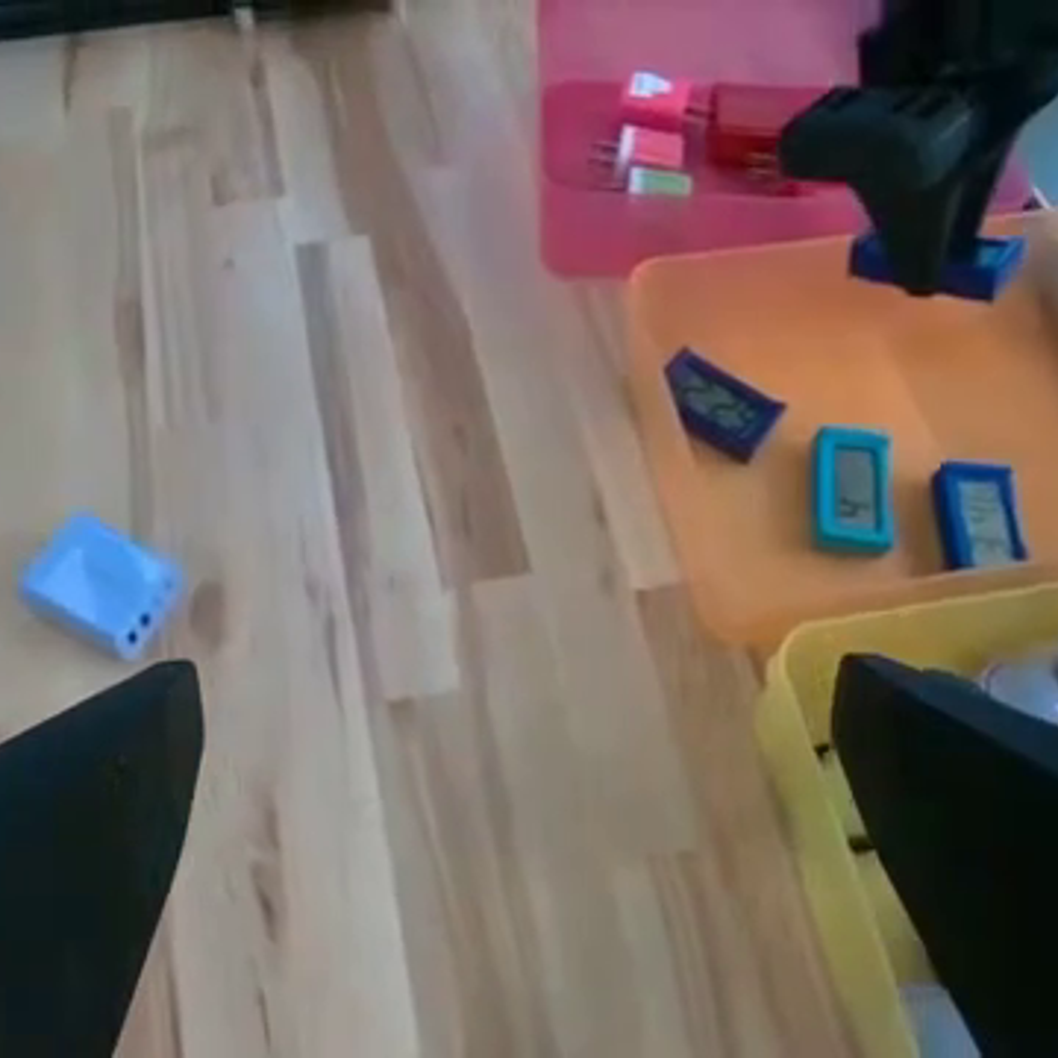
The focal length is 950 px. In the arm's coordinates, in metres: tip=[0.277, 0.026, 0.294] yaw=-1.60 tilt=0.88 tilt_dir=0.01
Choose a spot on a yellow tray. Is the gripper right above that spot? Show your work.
Yellow tray: at (953, 633)
Spot straight below the gripper: (511, 958)
Gap right in the image ≈ 0.189 m
Gap up in the image ≈ 0.121 m
Image right, in the arm's axes = (cos(yaw), sin(yaw)) = (cos(-1.60), sin(-1.60)) = (-0.029, -1.000)
Image up, in the arm's axes = (-sin(yaw), cos(yaw)) = (1.000, -0.029)
Move = gap right × image right + gap up × image up = 0.189 × (-0.029, -1.000) + 0.121 × (1.000, -0.029) = (0.116, -0.193) m
New position = tip + move = (0.277, 0.026) + (0.116, -0.193) = (0.393, -0.167) m
Distance to move = √(0.116² + (-0.193)²) = 0.225 m
Lined up (within 0.02 m)? 0.225 ≥ 0.02, so no
